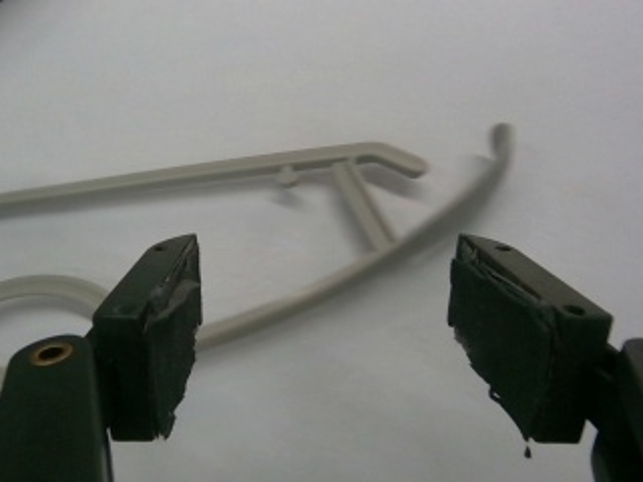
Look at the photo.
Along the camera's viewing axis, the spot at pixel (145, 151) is 232 millimetres out.
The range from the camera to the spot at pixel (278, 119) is 233 millimetres.
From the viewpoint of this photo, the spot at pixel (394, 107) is 229 millimetres away.
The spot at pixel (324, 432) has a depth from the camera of 158 millimetres.
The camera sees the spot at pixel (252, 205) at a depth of 208 millimetres.
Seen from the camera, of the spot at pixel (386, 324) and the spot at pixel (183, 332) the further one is the spot at pixel (386, 324).
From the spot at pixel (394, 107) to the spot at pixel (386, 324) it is 116 millimetres.
